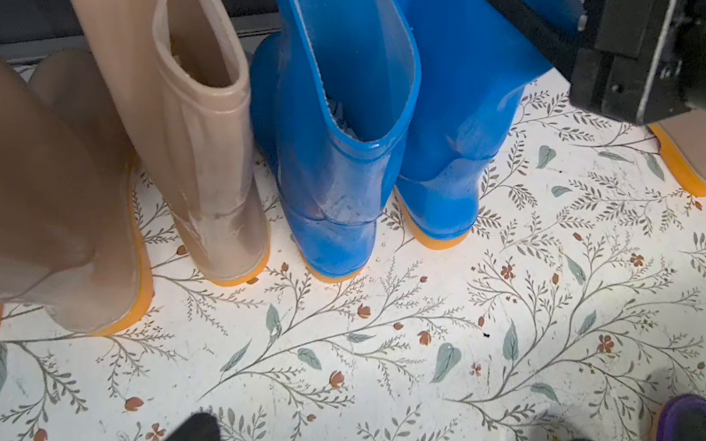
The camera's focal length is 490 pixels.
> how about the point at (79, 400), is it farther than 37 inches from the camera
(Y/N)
N.
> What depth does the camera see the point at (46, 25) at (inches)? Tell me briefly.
In camera coordinates, the point at (46, 25) has a depth of 20.6 inches.
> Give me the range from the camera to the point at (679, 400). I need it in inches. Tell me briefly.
The range from the camera to the point at (679, 400) is 14.9 inches.
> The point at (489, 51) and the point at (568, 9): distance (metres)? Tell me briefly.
Straight-line distance, the point at (489, 51) to the point at (568, 9): 0.049 metres.
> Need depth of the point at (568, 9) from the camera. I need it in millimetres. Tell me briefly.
The range from the camera to the point at (568, 9) is 195 millimetres.
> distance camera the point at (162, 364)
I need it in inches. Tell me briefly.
The point at (162, 364) appears at a camera distance of 16.3 inches.
